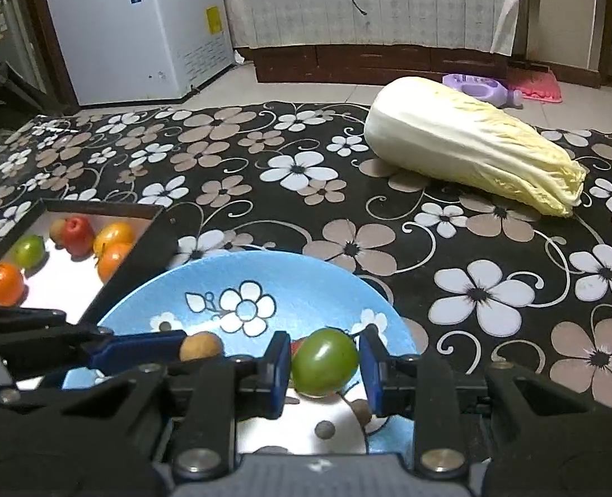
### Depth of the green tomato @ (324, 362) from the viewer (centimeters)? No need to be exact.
13 centimeters.

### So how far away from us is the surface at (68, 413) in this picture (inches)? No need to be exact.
3 inches.

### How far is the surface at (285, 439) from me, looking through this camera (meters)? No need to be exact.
0.21 meters.

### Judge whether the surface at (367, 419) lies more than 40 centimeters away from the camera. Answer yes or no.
No.

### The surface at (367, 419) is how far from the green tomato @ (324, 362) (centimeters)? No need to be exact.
9 centimeters.

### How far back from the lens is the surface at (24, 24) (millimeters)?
1725 millimeters.

